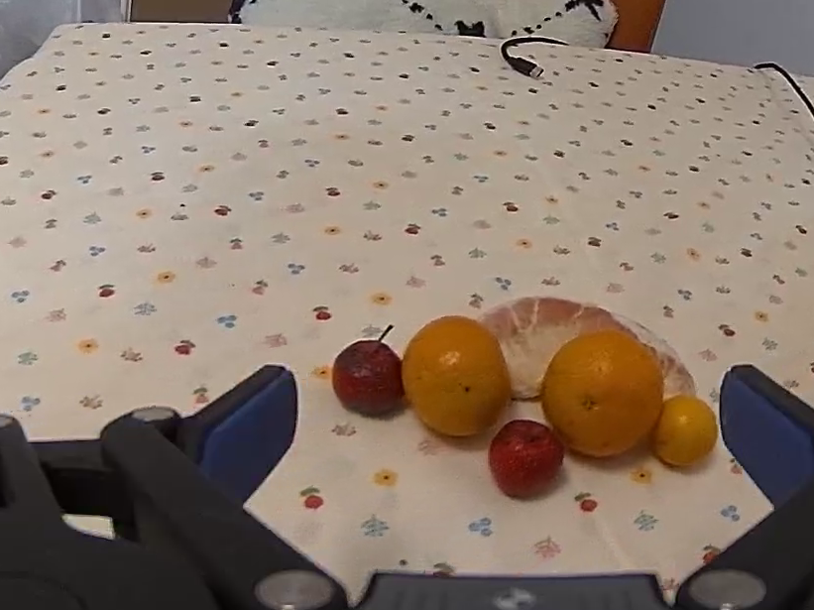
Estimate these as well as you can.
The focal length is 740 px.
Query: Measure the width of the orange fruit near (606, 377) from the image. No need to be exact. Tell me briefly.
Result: Maybe 40 mm.
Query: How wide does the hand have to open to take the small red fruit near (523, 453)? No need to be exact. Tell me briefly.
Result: I'd estimate 24 mm.
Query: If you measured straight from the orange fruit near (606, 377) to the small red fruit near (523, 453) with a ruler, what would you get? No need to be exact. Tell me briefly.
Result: Roughly 36 mm in a straight line.
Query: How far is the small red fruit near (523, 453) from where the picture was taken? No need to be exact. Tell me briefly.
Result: Depth: 222 mm.
